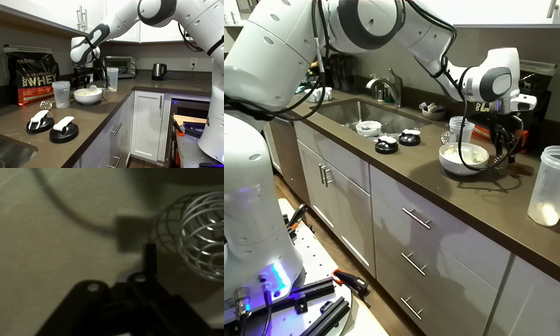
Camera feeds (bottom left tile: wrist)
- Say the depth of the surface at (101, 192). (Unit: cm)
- Somewhere near 19.8 cm.
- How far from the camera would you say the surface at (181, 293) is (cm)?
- The depth is 23.5 cm.
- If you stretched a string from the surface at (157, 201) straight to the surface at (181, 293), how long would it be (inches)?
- My estimate is 3.3 in.
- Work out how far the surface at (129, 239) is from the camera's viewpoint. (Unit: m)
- 0.215 m, roughly.
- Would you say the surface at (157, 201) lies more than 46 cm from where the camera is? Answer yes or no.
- No
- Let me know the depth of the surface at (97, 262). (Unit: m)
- Roughly 0.235 m.
